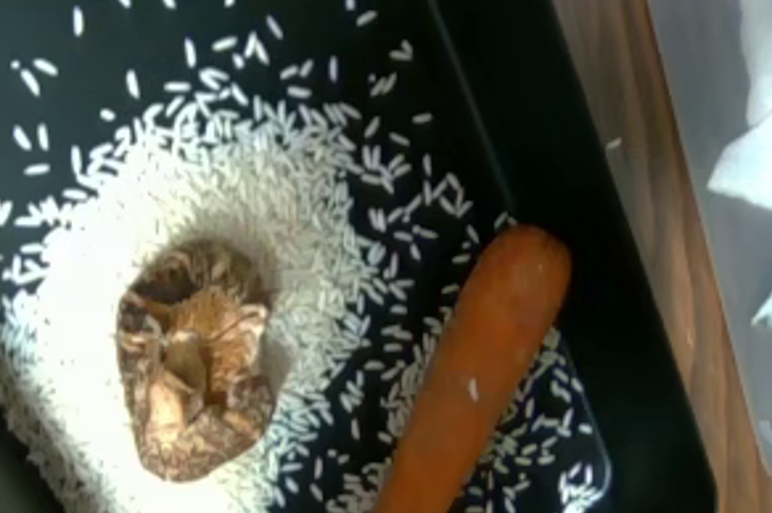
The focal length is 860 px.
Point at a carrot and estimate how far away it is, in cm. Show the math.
Location: (516, 284)
Edges: (412, 412), (483, 449)
Span in pixels = sqrt((483 - 412)^2 + (449 - 412)^2) = 80 px
Physical span ≈ 2.4 cm
Distance = focal length * physical span / span in pixels = 860 * 2.4 / 80 = 25.8 cm
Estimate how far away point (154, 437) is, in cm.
23.3
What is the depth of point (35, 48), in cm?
22.3
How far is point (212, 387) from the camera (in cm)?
23.2
